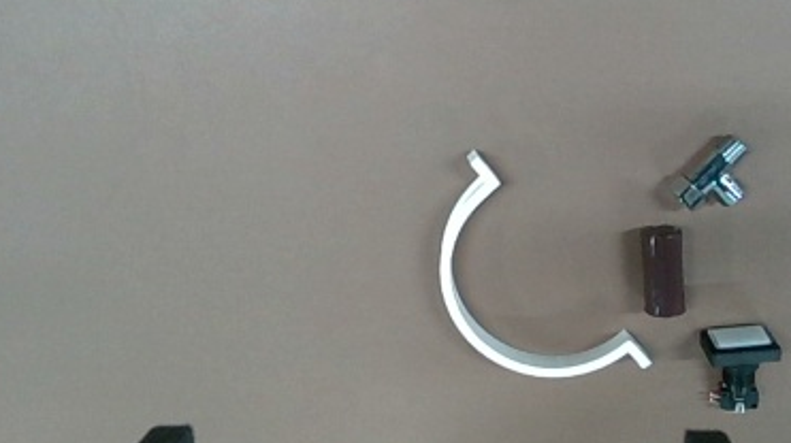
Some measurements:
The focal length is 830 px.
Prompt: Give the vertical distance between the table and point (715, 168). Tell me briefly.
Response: Relative to the table, the height of point (715, 168) is 18mm.

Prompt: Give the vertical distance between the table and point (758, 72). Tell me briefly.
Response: Relative to the table, the height of point (758, 72) is 0mm.

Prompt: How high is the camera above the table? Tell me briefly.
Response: The camera is 582mm above the table.

